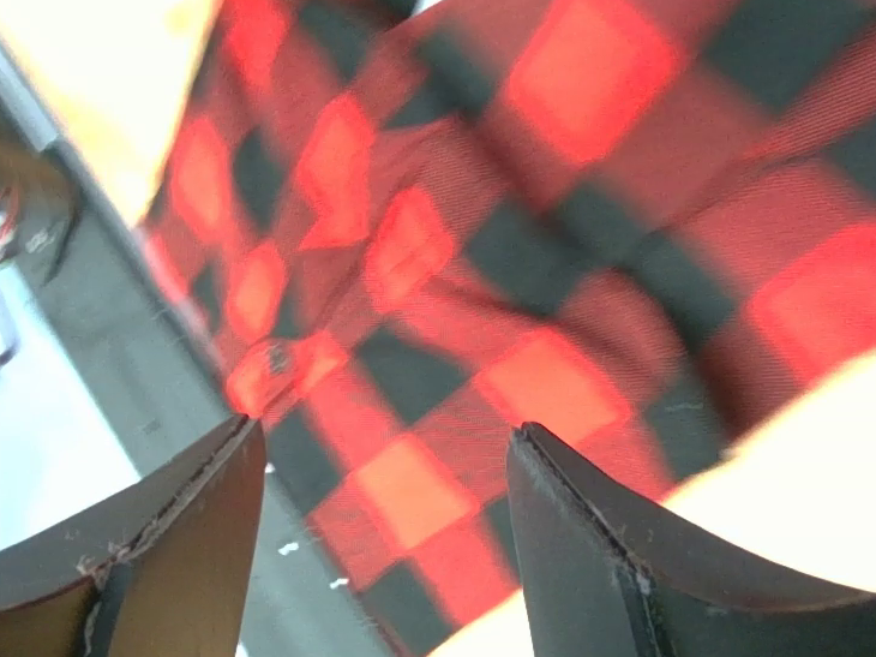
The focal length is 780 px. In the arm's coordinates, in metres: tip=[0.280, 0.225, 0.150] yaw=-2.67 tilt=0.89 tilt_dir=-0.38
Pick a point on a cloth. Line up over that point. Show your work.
Cloth: pixel (568, 204)
Where the gripper would land: (633, 317)
Error right in the image ≈ -0.025 m
Error up in the image ≈ 0.033 m
Image right, in the arm's axes = (cos(yaw), sin(yaw)) = (cos(-2.67), sin(-2.67)) = (-0.891, -0.454)
Image up, in the arm's axes = (-sin(yaw), cos(yaw)) = (0.454, -0.891)
Move = error right × image right + error up × image up = -0.025 × (-0.891, -0.454) + 0.033 × (0.454, -0.891) = (0.037, -0.018) m
Goal = tip + move = (0.280, 0.225) + (0.037, -0.018) = (0.317, 0.207) m
Length of the move = √(0.037² + (-0.018)²) = 0.041 m
Already lined up (within 0.02 m)? 0.041 ≥ 0.02, so no
